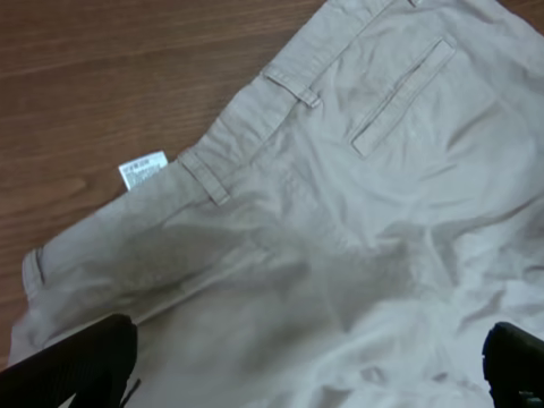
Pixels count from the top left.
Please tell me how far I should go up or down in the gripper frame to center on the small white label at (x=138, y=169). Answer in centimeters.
For the arm to point straight at the small white label at (x=138, y=169), its up/down shift in the gripper frame is 3.3 centimeters down.

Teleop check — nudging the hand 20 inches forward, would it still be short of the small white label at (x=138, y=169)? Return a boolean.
False

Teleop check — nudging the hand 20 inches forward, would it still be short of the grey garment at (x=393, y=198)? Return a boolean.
False

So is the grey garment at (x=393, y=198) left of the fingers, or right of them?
Confirmed: right.

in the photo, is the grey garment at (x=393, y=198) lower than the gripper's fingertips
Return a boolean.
False.

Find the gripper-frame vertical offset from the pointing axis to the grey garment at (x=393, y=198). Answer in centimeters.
The gripper's vertical error to the grey garment at (x=393, y=198), expressed in its own frame, is 7.0 centimeters down.

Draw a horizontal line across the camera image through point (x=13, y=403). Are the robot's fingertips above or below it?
In the camera image, the robot's fingertips are above point (x=13, y=403).

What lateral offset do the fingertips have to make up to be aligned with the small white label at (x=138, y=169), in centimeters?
Roughly 14.1 centimeters to the left for the small white label at (x=138, y=169).

